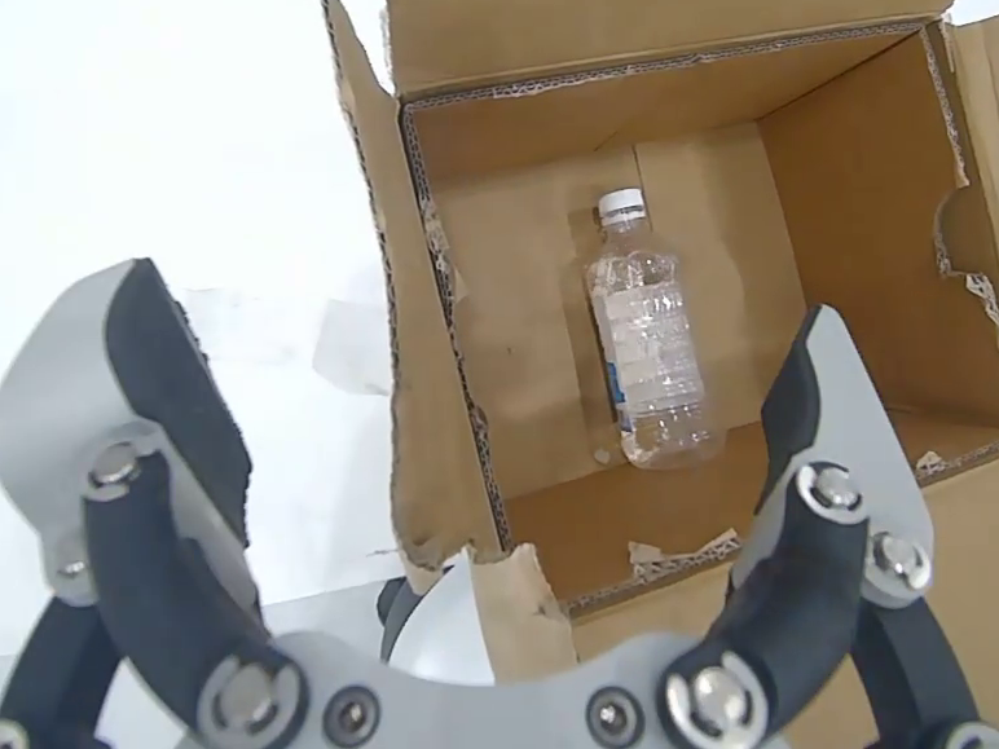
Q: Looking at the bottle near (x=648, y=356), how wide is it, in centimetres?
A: Looks like 6.1 cm.
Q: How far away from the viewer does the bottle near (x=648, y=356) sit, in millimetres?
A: The camera is 400 mm from the bottle near (x=648, y=356).
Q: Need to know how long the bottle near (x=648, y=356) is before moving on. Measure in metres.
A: Approximately 0.182 m.
